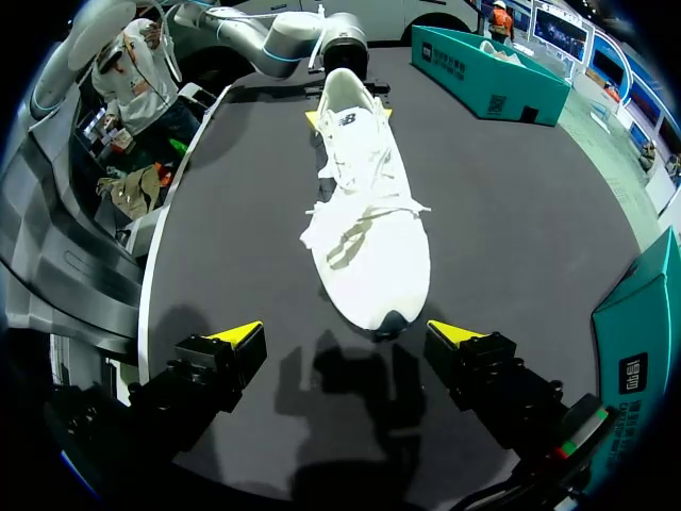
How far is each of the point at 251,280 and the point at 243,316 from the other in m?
0.04

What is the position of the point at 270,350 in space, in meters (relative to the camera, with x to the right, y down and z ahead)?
(-0.074, 0.105, 0.197)

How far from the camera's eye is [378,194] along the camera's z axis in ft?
0.53

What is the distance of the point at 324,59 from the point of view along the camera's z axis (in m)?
0.26

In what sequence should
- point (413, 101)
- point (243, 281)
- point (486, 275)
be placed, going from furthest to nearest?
point (413, 101) → point (243, 281) → point (486, 275)

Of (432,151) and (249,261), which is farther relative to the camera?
(432,151)

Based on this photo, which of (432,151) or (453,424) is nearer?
(453,424)

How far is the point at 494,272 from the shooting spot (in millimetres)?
205

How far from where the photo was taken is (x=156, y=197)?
1071 mm

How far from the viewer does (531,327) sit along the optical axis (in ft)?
0.55

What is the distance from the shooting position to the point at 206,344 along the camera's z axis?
66 millimetres

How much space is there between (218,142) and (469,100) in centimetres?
54.3

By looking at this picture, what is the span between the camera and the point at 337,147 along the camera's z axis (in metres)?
0.20

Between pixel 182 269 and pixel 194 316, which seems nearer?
pixel 194 316

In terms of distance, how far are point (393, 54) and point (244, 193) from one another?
72.9 centimetres

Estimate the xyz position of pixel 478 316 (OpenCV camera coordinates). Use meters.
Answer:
(0.132, 0.071, 0.187)

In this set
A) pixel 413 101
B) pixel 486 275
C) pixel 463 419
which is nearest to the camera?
pixel 463 419

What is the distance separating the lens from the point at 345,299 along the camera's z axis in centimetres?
15.9

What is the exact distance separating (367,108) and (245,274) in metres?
0.25

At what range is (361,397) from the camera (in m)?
0.17

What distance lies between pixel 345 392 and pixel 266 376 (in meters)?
0.08

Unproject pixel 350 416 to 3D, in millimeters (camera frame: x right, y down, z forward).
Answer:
(5, 155, 160)

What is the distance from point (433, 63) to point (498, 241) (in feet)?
1.61
